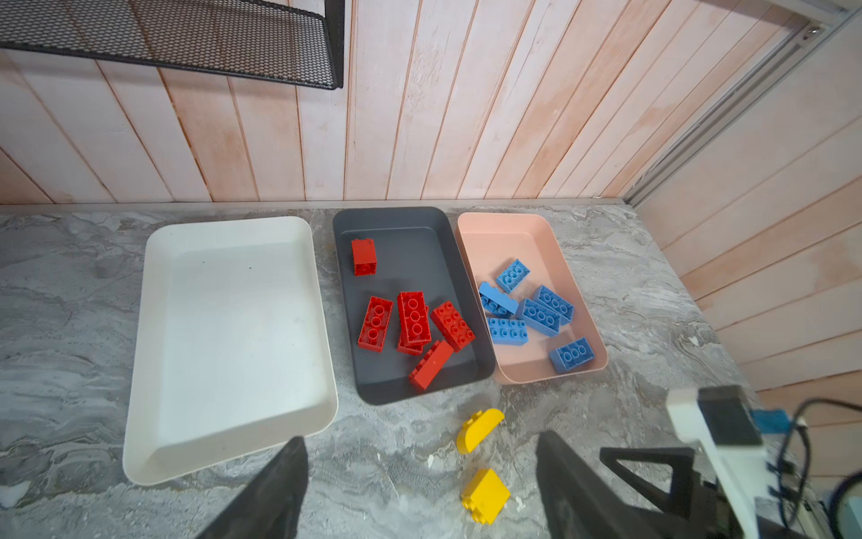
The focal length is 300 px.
Question: Where along the depth axis is the white tray @ (x=231, y=375), counting from the camera, in centimeters? A rough figure will do. Spell it out.
Answer: Thirty-five centimetres.

Question: Where along the depth axis is the dark grey tray @ (x=420, y=262), counting from the camera, in centimeters? A rough figure will do. Spell it out.
Answer: Forty-nine centimetres.

Question: Where along the depth axis is the sloped yellow lego @ (x=486, y=420), counting from the camera, in centimeters? A rough figure will do. Spell it out.
Answer: Thirty-seven centimetres.

Question: Check the length of the white tray @ (x=231, y=375). In centimeters, please. A rough figure will do. Spell it out.
Answer: Twenty-seven centimetres.

Question: What distance is there between the dark grey tray @ (x=420, y=262) and the sloped yellow lego @ (x=486, y=420), in centimeters? A rough figure will do. Spell it out.
Answer: Twenty-four centimetres.

